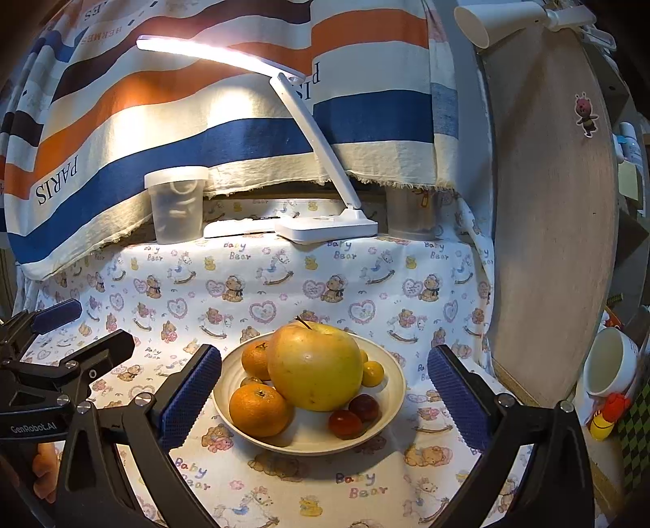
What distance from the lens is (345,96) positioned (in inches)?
9.85

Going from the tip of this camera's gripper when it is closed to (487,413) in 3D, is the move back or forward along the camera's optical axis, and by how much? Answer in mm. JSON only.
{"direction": "back", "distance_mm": 73}

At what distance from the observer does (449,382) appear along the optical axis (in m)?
0.082

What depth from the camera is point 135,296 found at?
0.307 m

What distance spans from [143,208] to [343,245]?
0.311 meters

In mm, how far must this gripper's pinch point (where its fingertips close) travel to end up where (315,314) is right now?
200

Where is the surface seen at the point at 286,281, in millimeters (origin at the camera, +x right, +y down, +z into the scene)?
(-49, 10, 315)

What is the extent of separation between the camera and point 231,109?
28.9 centimetres

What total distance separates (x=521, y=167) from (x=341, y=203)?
0.291 meters

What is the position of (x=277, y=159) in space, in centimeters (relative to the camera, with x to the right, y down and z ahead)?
(-7.6, -18.2, 36.3)

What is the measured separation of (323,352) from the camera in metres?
0.194

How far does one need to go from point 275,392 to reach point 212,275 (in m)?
0.185

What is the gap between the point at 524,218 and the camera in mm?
238

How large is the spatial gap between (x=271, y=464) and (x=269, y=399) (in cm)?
5.7

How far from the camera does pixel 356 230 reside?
0.320m

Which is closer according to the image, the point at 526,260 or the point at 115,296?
the point at 526,260

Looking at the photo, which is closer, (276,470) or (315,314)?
(276,470)

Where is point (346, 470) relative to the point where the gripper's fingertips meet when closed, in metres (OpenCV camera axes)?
(0.015, 0.117, 0.021)

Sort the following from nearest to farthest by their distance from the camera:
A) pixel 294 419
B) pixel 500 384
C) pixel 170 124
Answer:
pixel 294 419 → pixel 500 384 → pixel 170 124

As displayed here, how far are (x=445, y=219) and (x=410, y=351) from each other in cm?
21.9

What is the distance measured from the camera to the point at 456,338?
0.329m

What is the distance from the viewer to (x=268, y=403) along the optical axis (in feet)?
0.573

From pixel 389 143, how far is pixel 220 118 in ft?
0.812

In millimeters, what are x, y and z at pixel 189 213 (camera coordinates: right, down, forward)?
(-193, -87, 312)

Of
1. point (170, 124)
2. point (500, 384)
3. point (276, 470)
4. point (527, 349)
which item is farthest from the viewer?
point (170, 124)

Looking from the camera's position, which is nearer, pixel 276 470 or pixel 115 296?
pixel 276 470

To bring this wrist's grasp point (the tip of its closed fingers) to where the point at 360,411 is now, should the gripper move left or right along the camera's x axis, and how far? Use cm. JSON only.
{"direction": "right", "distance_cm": 3.0}
